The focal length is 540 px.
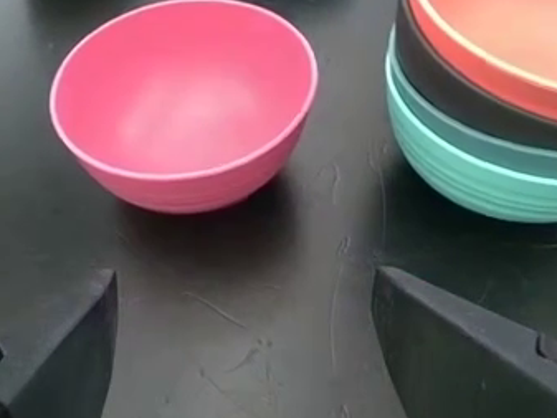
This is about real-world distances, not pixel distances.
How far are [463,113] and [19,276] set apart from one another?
0.828 feet

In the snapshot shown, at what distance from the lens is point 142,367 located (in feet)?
0.883

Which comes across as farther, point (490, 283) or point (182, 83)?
point (182, 83)

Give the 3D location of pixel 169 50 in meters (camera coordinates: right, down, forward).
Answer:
(-0.072, -0.104, 0.343)

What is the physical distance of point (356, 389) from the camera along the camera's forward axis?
267 mm

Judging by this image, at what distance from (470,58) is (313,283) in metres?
0.139

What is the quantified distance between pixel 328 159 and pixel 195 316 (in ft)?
0.442

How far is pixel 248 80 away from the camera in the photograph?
1.121 ft

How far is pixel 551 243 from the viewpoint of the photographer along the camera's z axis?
0.317m

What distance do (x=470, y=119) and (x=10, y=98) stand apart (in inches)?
13.02

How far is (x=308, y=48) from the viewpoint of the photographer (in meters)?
0.298

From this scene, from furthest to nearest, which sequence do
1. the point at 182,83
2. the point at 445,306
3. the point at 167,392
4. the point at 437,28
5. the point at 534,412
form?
the point at 182,83 → the point at 167,392 → the point at 437,28 → the point at 445,306 → the point at 534,412

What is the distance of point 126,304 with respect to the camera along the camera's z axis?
0.290m

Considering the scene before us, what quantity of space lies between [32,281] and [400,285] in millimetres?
260

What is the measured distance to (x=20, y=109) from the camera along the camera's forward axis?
0.385m

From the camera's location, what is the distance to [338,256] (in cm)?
31.0

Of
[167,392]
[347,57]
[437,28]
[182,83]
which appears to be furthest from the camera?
[347,57]

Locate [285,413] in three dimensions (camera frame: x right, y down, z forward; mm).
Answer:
(2, 98, 258)

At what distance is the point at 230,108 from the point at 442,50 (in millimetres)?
151

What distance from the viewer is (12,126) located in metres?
0.374

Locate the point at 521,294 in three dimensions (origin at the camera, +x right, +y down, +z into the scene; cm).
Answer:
(12.4, 4.5, 29.8)

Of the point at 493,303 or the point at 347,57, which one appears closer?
the point at 493,303

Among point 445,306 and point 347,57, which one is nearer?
point 445,306
